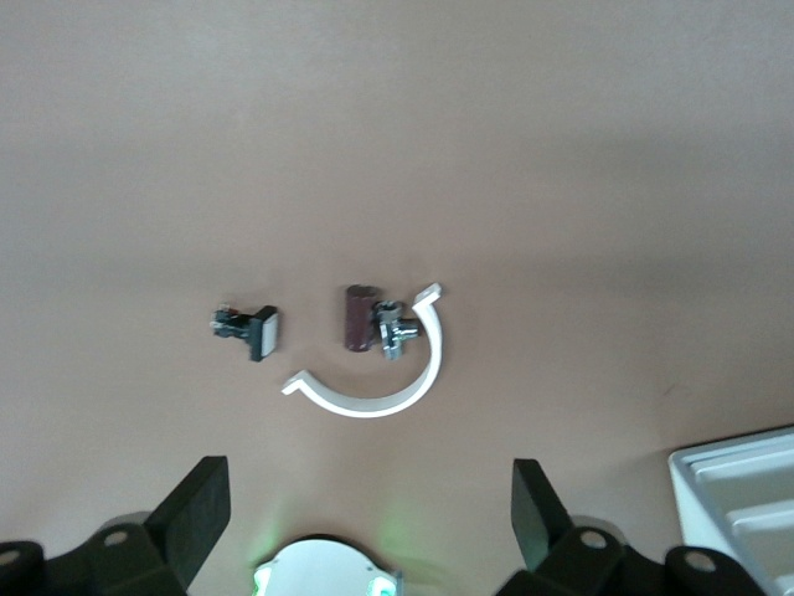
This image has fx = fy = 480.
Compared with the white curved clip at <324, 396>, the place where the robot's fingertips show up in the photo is lower.
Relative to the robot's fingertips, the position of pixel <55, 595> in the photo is lower.
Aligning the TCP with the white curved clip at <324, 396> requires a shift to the left.
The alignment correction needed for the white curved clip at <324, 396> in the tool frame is 3 inches left and 3 inches down.
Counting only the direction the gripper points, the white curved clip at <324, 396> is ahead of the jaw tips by 14 inches.
